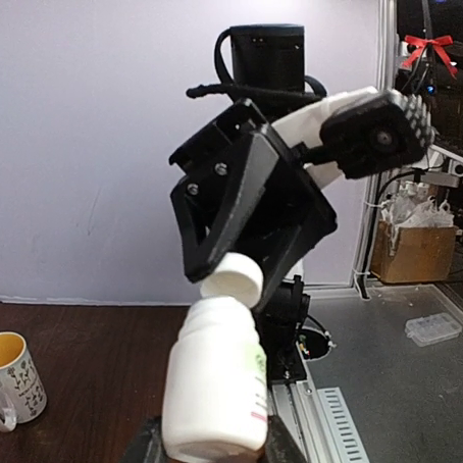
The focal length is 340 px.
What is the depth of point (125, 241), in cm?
75.2
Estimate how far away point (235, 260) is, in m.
0.14
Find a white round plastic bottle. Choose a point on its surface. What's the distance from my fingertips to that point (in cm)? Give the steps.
Where the fingertips would meet: at (213, 433), depth: about 9.3 cm
White round plastic bottle: at (214, 417), depth: about 7.4 cm
Ahead = object depth - fingertip depth = 7.4 - 9.3 = -1.9 cm
Right of the fingertips: about 0.0 cm
Down from the fingertips: about -1.5 cm
Total distance = sqrt(ahead^2 + right^2 + down^2) = sqrt((-1.9)^2 + 0.0^2 + (-1.5)^2) = 2.4 cm
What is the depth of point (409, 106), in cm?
12.7
